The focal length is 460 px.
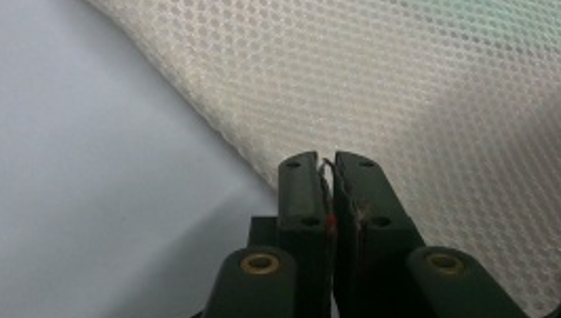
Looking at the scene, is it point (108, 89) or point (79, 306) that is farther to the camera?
point (108, 89)

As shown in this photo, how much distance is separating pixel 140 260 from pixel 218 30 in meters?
0.076

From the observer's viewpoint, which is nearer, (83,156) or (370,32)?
(83,156)

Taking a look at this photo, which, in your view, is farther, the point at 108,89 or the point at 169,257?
the point at 108,89

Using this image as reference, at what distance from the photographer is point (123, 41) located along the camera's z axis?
152 mm

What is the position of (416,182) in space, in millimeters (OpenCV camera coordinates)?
(42, 7, 140)

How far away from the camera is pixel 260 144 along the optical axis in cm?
13.5

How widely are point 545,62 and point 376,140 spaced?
0.079 meters

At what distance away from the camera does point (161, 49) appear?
14.2cm

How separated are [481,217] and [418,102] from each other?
4.3 centimetres

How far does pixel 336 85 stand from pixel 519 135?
6.5cm

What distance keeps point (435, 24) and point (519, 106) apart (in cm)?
4.2

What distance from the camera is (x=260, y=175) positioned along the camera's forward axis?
13.5cm

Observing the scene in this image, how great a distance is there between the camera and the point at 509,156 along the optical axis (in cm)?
15.0

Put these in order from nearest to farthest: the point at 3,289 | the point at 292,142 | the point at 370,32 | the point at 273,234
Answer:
the point at 273,234
the point at 3,289
the point at 292,142
the point at 370,32

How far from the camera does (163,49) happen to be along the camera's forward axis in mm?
142

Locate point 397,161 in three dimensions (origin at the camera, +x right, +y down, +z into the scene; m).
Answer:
(0.037, 0.001, 0.143)

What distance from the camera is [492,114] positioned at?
0.516 feet

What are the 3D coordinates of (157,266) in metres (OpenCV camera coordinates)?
(-0.033, 0.029, 0.121)

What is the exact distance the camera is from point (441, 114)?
0.154 m

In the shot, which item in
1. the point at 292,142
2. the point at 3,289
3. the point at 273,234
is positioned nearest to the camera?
the point at 273,234

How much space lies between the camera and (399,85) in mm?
157

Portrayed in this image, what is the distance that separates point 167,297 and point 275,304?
0.213 ft
